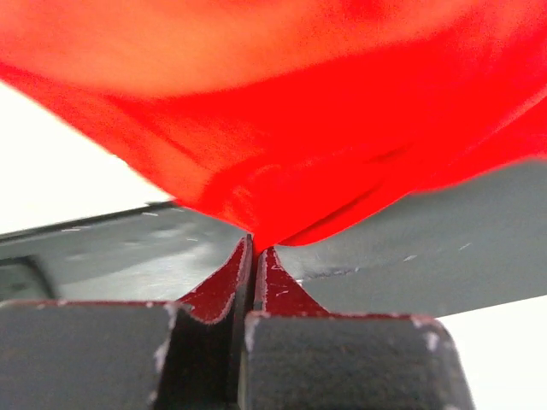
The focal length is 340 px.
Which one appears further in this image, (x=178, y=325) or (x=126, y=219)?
(x=126, y=219)

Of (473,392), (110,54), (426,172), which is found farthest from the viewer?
(473,392)

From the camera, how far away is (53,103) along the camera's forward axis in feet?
0.515

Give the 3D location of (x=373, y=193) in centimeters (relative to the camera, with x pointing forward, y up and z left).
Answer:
(18.0, 0.7, -5.4)

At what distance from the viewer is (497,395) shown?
26.7cm

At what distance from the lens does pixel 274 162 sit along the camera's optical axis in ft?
0.570

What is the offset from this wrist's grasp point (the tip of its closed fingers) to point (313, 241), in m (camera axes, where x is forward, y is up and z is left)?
(0.045, -0.002, -0.030)

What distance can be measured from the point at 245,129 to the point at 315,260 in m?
0.090

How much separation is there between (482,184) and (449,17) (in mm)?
92

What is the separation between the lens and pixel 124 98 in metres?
0.157

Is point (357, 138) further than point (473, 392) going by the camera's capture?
No

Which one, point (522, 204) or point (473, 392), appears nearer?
point (522, 204)

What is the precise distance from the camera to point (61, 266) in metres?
0.197

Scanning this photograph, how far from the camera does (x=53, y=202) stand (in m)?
0.180

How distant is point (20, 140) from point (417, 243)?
22.5 centimetres

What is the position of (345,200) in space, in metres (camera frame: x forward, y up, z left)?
(0.181, 0.004, -0.040)

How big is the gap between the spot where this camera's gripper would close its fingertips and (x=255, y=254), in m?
0.028

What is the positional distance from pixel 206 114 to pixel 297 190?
0.061 meters

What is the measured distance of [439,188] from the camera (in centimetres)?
18.5

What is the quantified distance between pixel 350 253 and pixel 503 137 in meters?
0.101

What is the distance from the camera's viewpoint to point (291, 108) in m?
0.164

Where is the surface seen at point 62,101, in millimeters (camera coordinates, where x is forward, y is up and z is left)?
(156, 50, 99)

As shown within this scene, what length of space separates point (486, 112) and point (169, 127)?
6.14 inches

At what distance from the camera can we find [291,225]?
7.22 inches

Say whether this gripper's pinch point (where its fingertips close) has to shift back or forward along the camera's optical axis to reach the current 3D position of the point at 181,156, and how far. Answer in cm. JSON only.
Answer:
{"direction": "forward", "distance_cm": 2.0}

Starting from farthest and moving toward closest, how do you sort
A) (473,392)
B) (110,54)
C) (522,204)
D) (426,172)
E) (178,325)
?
(473,392) → (522,204) → (426,172) → (110,54) → (178,325)

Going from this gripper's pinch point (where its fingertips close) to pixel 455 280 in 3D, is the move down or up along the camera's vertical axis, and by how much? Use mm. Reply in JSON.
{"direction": "down", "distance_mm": 30}
